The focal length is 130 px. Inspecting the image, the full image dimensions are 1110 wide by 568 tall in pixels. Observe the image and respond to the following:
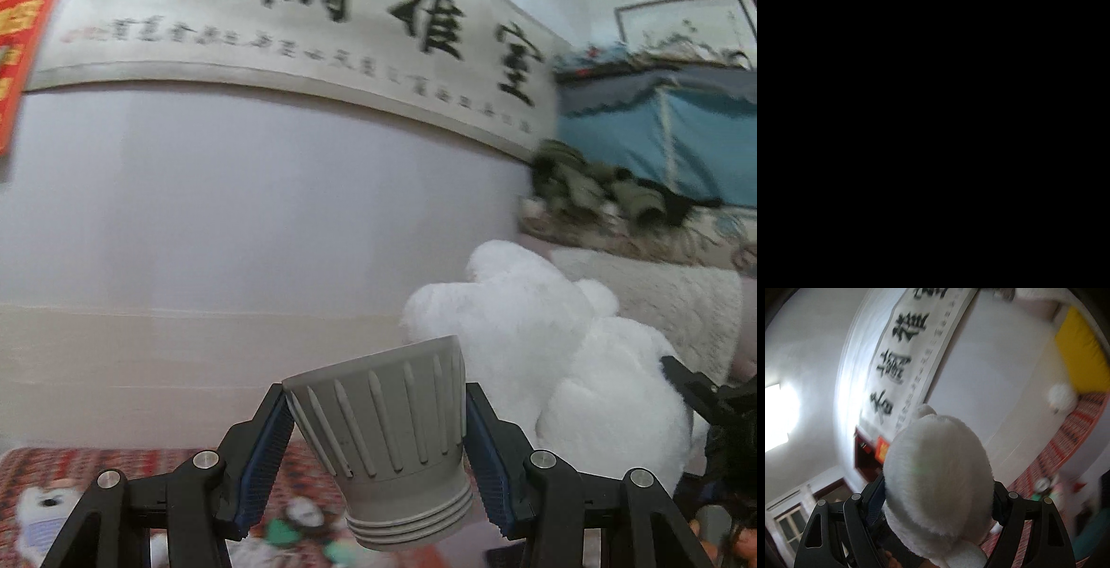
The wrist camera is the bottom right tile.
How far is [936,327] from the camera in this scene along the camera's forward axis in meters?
0.732

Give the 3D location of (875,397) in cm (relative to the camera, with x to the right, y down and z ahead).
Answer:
(-59.6, -36.7, 120.1)

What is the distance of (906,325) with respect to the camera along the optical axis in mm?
814

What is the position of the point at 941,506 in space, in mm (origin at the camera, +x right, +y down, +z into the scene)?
(4, 41, 67)

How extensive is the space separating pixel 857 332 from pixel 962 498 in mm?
1894

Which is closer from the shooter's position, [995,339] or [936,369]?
[995,339]

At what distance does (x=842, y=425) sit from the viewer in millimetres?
1746

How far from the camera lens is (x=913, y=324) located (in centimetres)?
79.0

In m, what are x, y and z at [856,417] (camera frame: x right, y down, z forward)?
(-0.993, -0.206, 1.460)

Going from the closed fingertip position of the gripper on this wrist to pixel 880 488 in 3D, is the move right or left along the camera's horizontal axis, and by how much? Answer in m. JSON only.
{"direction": "left", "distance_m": 0.039}

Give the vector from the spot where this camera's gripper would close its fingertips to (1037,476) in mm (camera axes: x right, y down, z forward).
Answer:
(531, 188, 380)

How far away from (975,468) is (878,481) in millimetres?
68

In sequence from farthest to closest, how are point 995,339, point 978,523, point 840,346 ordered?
point 840,346, point 995,339, point 978,523

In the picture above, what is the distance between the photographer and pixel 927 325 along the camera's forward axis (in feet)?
2.473

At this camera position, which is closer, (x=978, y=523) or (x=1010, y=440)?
(x=978, y=523)

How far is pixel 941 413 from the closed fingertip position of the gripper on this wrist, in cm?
83.0

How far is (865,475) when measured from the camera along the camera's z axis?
6.610ft

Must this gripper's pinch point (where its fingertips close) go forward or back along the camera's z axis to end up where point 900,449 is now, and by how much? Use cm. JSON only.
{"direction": "back", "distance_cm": 4.6}

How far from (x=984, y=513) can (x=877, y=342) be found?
4.740 ft

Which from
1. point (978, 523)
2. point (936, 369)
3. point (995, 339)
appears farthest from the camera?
point (936, 369)

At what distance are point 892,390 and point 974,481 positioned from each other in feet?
3.783

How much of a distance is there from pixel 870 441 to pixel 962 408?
46.19 inches

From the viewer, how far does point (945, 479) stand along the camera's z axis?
0.233 feet

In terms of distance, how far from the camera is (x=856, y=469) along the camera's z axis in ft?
6.613

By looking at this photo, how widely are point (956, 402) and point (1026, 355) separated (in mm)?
572

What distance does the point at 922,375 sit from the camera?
2.994ft
